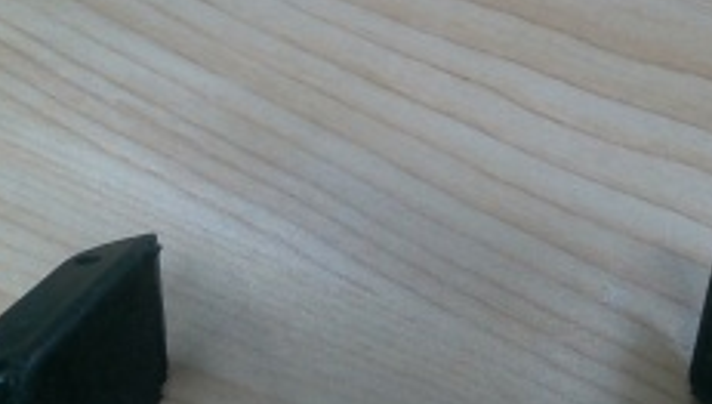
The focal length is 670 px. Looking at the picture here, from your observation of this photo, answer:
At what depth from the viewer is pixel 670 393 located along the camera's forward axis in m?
0.099

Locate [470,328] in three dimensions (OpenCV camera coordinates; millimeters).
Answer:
(18, 20, 105)

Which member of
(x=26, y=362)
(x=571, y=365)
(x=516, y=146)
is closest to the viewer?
(x=26, y=362)

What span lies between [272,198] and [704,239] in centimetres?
7.4

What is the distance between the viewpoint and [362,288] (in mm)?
109

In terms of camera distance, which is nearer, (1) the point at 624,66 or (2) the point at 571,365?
(2) the point at 571,365

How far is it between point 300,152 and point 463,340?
0.148ft

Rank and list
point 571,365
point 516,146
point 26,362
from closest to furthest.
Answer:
point 26,362 → point 571,365 → point 516,146

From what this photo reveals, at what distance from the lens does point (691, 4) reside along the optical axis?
5.57 inches

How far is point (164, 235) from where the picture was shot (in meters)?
0.115

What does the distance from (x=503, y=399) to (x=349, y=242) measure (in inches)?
1.40

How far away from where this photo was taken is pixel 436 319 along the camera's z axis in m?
0.106

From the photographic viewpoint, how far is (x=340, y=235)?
4.49 inches

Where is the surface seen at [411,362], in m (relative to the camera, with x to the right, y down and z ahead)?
(0.009, 0.025, 0.102)

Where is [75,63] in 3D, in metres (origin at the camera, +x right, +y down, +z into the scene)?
(-0.056, -0.027, 0.136)

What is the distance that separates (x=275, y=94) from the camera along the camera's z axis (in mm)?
130

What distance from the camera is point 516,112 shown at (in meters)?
0.127

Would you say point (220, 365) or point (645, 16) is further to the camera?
point (645, 16)

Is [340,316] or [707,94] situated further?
[707,94]

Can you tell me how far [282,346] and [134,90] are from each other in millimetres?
61

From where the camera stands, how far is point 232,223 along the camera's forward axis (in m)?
0.116

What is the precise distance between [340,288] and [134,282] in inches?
1.47

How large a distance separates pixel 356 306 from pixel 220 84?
0.054m
